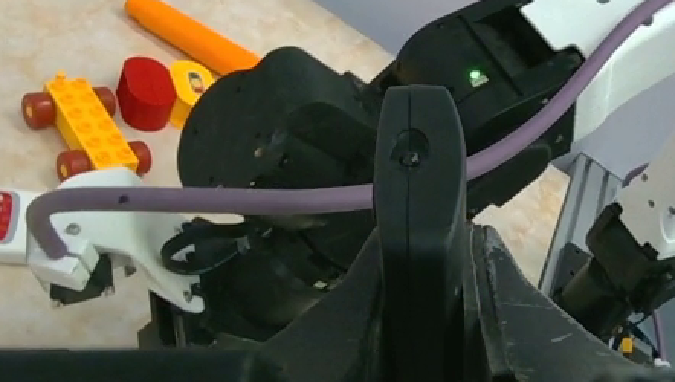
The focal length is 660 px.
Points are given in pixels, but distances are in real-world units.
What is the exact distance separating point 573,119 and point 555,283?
411 millimetres

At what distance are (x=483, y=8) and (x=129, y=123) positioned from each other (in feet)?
1.23

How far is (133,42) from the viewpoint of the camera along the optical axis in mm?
666

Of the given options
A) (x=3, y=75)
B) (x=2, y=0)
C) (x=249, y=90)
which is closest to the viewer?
(x=249, y=90)

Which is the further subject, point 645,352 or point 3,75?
point 645,352

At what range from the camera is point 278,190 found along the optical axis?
0.793ft

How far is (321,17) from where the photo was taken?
0.85 m

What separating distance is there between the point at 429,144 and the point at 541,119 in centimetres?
17.7

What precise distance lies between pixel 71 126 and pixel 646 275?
0.47 m

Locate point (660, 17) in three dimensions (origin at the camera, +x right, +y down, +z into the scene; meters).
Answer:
(0.148, -0.080, 0.281)

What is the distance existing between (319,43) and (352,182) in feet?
1.81

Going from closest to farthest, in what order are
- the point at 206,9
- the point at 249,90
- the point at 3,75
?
the point at 249,90
the point at 3,75
the point at 206,9

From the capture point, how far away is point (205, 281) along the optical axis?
33.3 cm

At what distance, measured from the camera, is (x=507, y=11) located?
0.977ft

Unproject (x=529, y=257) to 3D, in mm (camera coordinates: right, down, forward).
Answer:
(203, 71, 681)

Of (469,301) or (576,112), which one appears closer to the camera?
(469,301)

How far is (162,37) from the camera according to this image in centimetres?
67.8

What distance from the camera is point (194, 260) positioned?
0.32m

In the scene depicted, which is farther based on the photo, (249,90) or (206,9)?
(206,9)

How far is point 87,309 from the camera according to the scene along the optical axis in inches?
18.19

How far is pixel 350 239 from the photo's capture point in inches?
12.08

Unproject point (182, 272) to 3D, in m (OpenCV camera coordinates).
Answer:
(-0.070, 0.037, 0.320)

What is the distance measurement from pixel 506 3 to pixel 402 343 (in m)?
0.23
